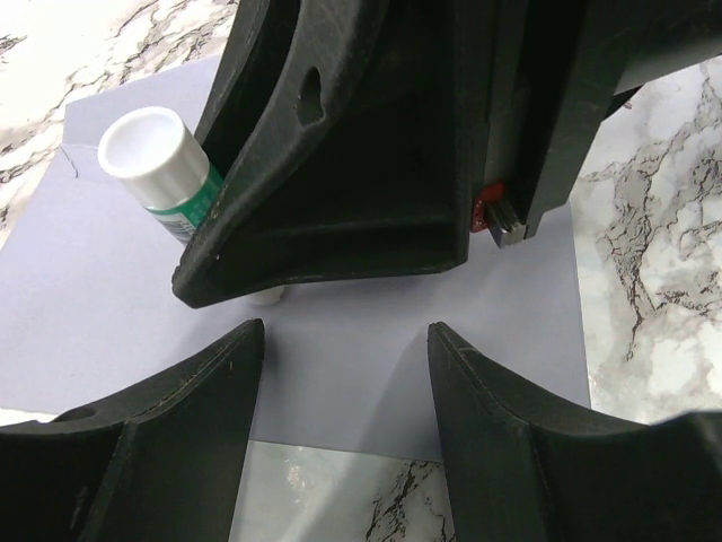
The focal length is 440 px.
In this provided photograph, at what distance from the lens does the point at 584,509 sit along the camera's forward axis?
51mm

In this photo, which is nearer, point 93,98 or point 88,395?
point 88,395

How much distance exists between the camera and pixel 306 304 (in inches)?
6.30

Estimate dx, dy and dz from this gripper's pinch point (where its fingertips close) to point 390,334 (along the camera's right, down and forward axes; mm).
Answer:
(16, 2, 6)

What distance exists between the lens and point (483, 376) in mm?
94

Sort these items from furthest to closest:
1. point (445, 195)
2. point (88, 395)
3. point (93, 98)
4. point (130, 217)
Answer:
point (93, 98), point (130, 217), point (88, 395), point (445, 195)

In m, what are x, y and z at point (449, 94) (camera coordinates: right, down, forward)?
(0.013, -0.028, 0.068)

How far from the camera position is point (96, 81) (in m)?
0.21

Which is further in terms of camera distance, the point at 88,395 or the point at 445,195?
the point at 88,395

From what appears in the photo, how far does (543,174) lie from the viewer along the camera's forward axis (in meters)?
0.09

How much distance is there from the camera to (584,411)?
0.246 ft

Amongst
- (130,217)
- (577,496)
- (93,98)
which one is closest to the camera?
(577,496)

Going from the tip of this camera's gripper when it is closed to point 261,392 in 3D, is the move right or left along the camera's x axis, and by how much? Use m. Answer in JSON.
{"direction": "left", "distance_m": 0.028}

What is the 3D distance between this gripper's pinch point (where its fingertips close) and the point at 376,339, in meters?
0.01

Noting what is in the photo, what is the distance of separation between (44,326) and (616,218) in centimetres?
22.2

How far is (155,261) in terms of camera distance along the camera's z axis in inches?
6.60

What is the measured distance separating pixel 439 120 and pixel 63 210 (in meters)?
0.17

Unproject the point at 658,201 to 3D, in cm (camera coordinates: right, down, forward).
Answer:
(12.2, -3.1, 18.1)

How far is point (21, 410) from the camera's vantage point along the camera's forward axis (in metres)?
0.14

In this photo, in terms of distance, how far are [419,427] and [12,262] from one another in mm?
164

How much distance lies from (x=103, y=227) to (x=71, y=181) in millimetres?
30

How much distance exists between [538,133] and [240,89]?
68mm

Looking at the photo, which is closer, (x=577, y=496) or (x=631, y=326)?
(x=577, y=496)

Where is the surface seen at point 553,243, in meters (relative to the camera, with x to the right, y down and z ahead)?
(0.074, -0.013, 0.172)

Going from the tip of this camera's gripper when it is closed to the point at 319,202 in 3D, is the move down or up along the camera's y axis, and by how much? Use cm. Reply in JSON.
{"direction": "up", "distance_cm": 3.6}

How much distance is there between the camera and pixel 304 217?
107 millimetres

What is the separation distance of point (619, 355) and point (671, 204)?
7.4cm
